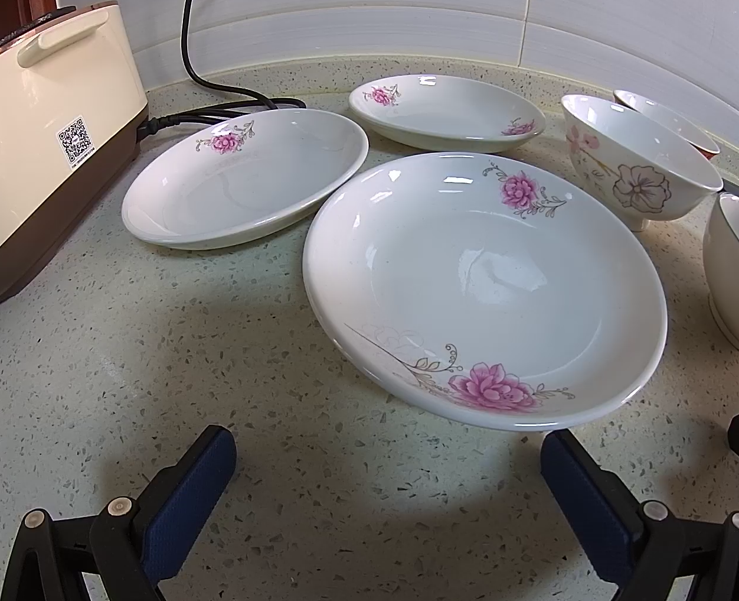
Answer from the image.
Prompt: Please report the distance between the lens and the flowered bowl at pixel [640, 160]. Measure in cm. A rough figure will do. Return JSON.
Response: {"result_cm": 13}

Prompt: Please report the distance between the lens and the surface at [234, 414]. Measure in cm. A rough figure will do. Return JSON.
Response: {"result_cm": 12}

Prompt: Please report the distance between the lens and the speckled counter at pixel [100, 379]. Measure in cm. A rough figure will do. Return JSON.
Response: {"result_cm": 13}

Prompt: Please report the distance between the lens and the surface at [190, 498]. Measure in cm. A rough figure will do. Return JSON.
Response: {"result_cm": 8}

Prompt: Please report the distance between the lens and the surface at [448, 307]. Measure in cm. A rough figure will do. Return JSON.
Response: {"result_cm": 15}

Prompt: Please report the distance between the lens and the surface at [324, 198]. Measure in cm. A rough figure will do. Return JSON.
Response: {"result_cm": 17}

